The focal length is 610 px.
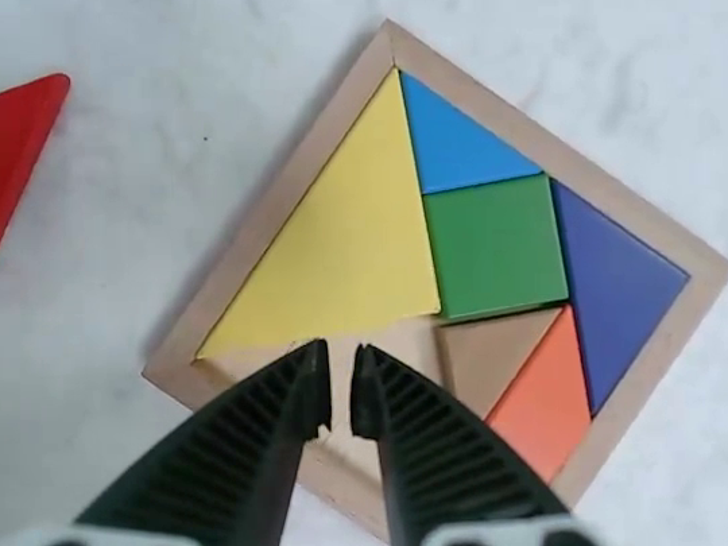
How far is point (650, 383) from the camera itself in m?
0.17

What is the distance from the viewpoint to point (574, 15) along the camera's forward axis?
7.12 inches

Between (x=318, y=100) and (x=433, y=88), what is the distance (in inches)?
1.31

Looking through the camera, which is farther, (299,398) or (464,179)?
(464,179)

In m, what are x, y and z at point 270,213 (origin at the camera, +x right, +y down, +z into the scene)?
(-0.026, -0.016, 0.167)

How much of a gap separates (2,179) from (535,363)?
0.15 m

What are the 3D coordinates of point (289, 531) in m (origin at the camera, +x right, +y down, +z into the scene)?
(-0.022, 0.075, 0.177)

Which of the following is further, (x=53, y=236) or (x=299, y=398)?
(x=53, y=236)

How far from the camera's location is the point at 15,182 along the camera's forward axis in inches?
6.60

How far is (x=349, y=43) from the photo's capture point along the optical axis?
6.95 inches

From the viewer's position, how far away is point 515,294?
0.17 m

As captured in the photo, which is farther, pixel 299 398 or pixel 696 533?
pixel 696 533

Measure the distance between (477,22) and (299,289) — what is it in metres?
0.09

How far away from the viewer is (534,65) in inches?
7.10

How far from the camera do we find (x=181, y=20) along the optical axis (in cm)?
17.4

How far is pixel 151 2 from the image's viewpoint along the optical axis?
6.81 inches

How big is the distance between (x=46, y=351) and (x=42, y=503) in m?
0.04

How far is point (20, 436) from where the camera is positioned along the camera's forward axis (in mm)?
172

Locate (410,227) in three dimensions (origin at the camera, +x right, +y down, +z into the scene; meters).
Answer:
(0.013, -0.013, 0.168)

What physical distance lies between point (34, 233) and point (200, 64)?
67 millimetres

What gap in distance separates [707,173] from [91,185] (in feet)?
0.59
